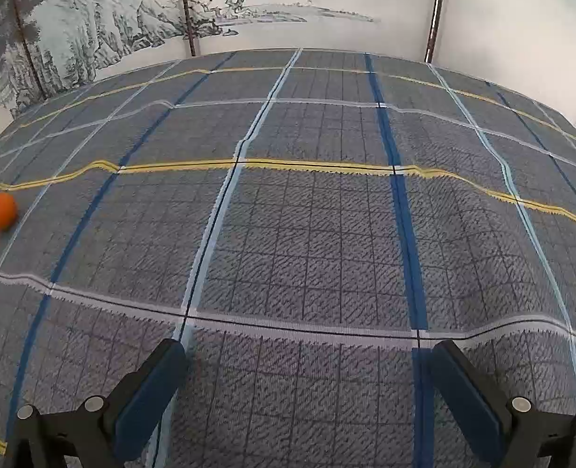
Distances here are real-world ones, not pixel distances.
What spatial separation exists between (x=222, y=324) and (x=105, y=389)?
2.61 inches

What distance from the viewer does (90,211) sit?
0.569 ft

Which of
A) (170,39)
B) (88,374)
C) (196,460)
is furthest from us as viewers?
(170,39)

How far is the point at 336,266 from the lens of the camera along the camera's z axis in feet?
0.443

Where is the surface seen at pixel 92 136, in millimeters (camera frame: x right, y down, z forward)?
(-219, -113, 257)

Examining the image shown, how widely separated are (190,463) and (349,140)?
0.713 ft

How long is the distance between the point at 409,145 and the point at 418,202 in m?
0.065

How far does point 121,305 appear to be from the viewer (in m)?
0.126

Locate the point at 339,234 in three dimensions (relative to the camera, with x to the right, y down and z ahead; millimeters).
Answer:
(27, 0, 147)

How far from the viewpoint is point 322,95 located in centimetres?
26.3

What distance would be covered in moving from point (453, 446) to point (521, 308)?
0.071 metres

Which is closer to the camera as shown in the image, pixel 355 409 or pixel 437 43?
pixel 355 409

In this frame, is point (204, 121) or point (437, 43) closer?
point (204, 121)

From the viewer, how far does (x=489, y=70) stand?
0.420 m

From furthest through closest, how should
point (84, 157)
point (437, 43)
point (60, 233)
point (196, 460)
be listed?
1. point (437, 43)
2. point (84, 157)
3. point (60, 233)
4. point (196, 460)

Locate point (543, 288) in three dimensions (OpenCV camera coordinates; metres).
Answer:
(0.137, 0.026, 0.108)

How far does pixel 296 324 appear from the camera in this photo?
11.7cm

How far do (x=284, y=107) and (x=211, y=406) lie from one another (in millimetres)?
239

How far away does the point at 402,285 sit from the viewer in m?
0.126

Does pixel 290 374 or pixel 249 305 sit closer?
pixel 290 374

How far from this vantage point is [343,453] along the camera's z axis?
0.266ft

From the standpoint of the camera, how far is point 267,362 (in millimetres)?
107

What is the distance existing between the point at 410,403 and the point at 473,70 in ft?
2.063
